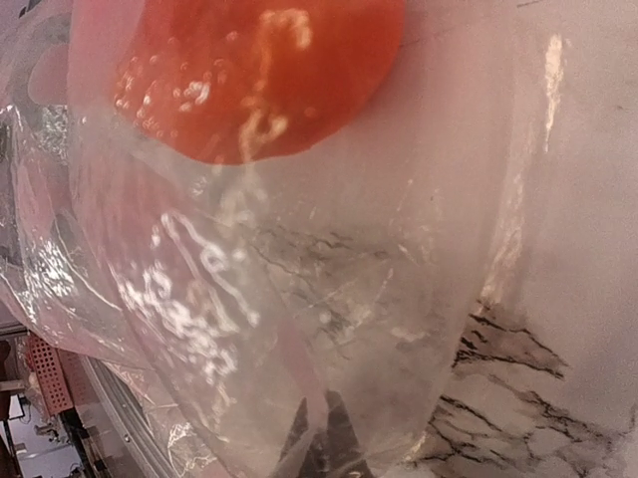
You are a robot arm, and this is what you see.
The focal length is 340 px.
How far into the scene is the spot at pixel <483, 89>, counting from the camera?
6.8 cm

Give the depth of the spot at pixel <396, 376> relative to the camera.
9.0 cm

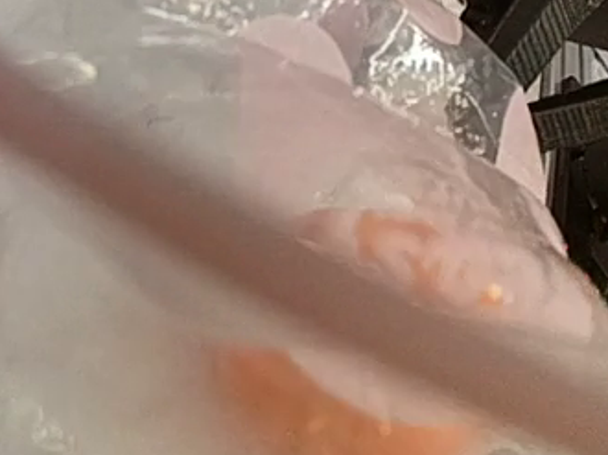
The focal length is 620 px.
How far into the scene is the spot at pixel <511, 17>, counting from the camera?
11.1 cm

Give the depth of the spot at pixel <586, 262> relative to the camera.
36.4 cm

